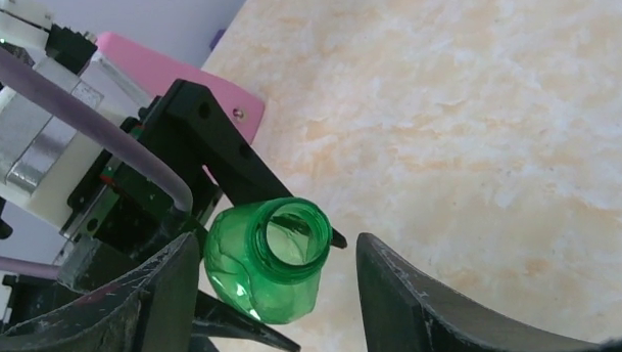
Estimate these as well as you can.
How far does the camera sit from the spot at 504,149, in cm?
34.6 cm or so.
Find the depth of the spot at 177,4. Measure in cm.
Estimated at 73.0 cm.
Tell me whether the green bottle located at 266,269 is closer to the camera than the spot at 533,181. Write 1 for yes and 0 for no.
1
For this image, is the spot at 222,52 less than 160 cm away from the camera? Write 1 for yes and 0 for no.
1
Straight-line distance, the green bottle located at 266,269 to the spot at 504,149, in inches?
~9.9 in
